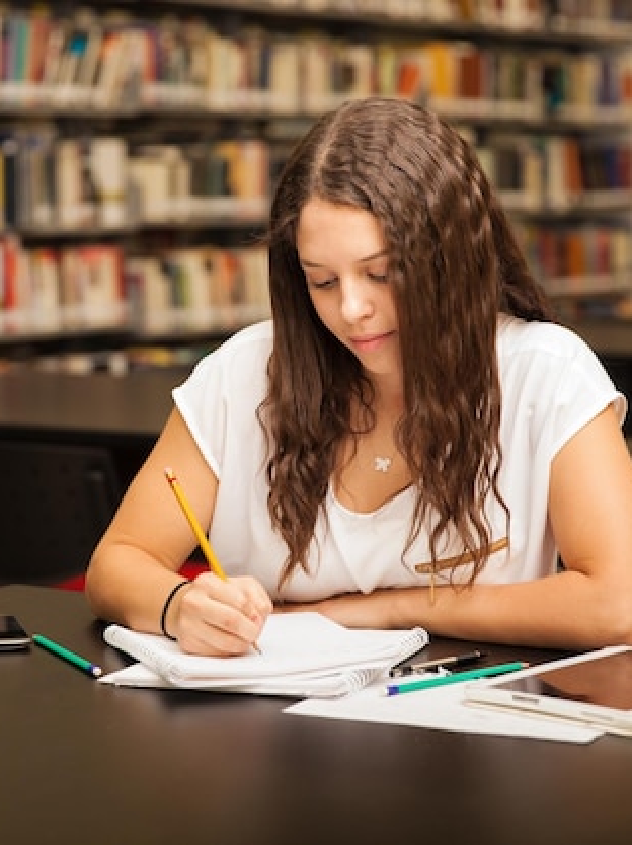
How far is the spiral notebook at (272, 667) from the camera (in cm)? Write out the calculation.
Edges: (102, 639), (429, 639)
Real span parallel to the image plane ≈ 27.9 cm
Span in pixels = 429 - 102 = 327 px
Focal length ≈ 1890 px
Depth = focal length · real span / span in pixels = 1890 · 27.9 / 327 = 161.3 cm
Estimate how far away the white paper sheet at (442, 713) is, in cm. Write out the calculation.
Edges: (297, 703), (603, 733)
Real span parallel to the image plane ≈ 24.0 cm
Span in pixels = √((603 - 297)² + (733 - 703)²) = 307 px
Depth = focal length · real span / span in pixels = 1890 · 24.0 / 307 = 147.8 cm
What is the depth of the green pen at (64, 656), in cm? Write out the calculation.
Edges: (32, 636), (102, 676)
Real span parallel to the image plane ≈ 7.3 cm
Span in pixels = √((102 - 32)² + (676 - 636)²) = 81 px
Depth = focal length · real span / span in pixels = 1890 · 7.3 / 81 = 170.3 cm
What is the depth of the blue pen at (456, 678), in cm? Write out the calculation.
Edges: (385, 691), (528, 664)
Real span parallel to the image plane ≈ 12.1 cm
Span in pixels = √((528 - 385)² + (691 - 664)²) = 146 px
Depth = focal length · real span / span in pixels = 1890 · 12.1 / 146 = 156.6 cm
